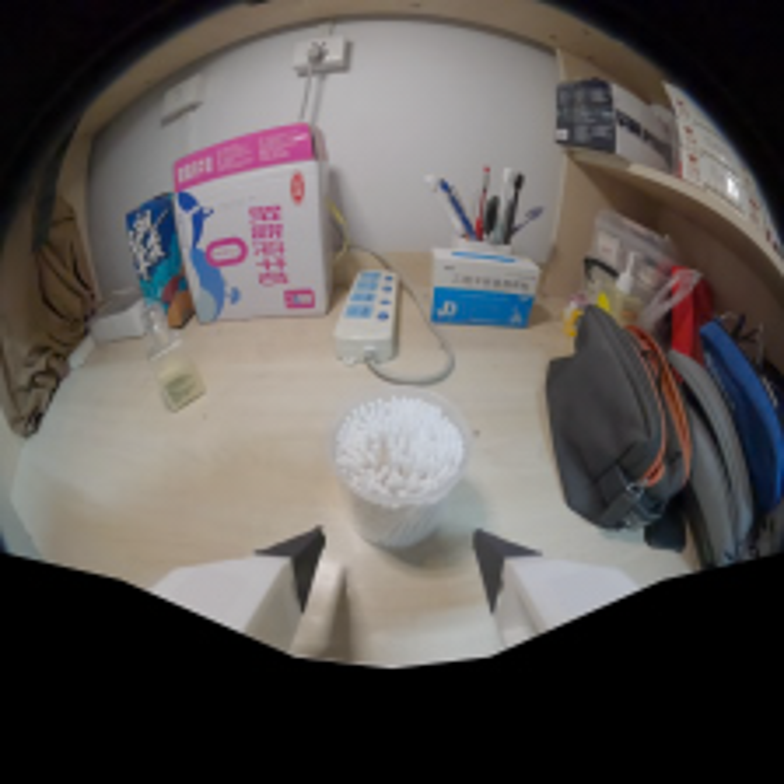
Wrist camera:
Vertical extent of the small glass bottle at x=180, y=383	10.3 cm
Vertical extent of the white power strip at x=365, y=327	3.6 cm
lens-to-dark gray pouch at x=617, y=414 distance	18.1 cm
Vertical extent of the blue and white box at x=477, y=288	9.8 cm
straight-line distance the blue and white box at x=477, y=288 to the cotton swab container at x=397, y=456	29.5 cm
